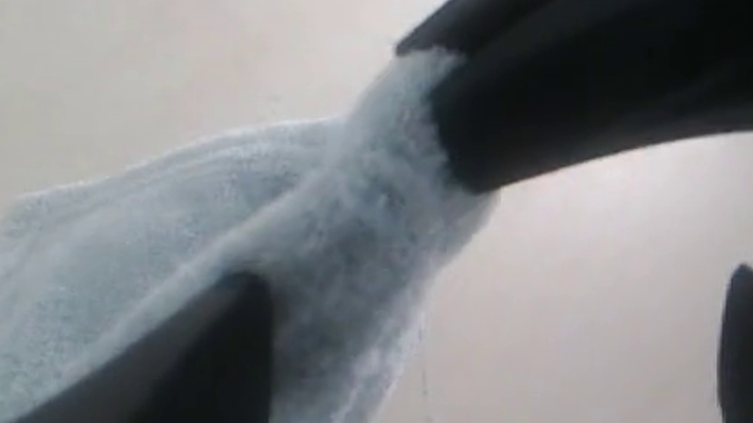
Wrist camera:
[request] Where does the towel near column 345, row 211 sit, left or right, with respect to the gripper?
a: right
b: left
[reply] b: left
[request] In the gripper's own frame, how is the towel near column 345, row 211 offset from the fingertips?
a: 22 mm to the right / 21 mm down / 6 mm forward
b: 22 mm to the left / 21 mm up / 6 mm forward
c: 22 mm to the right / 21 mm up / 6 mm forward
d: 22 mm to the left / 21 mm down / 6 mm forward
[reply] b: 22 mm to the left / 21 mm up / 6 mm forward
